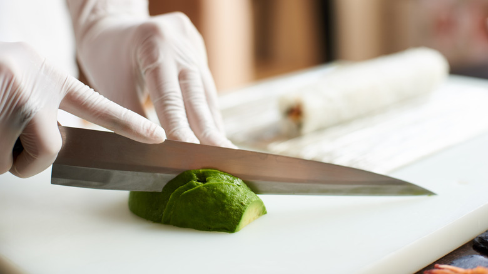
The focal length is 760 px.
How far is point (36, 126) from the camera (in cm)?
41.8
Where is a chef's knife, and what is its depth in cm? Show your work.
Pixel: (179, 157)
Opposite edges: (57, 157), (430, 192)
Apparent size = sqrt((430 - 57)^2 + (192 - 157)^2) = 375 px
Actual size: about 22.9 cm
Distance from the camera = focal length * actual size / apparent size = 760 * 22.9 / 375 = 46.4 cm
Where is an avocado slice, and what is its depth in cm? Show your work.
Pixel: (200, 202)
Opposite edges: (129, 201), (263, 203)
Apparent size = sqrt((263 - 129)^2 + (203 - 201)^2) = 134 px
Actual size: about 8.0 cm
Distance from the camera = focal length * actual size / apparent size = 760 * 8.0 / 134 = 45.4 cm
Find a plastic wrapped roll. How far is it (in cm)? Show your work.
Pixel: (363, 89)
Opposite edges: (283, 117), (447, 61)
Apparent size = sqrt((447 - 283)^2 + (117 - 61)^2) = 173 px
Actual size: about 16.3 cm
Distance from the camera = focal length * actual size / apparent size = 760 * 16.3 / 173 = 71.6 cm
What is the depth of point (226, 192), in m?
0.45
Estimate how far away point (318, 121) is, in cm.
66.7
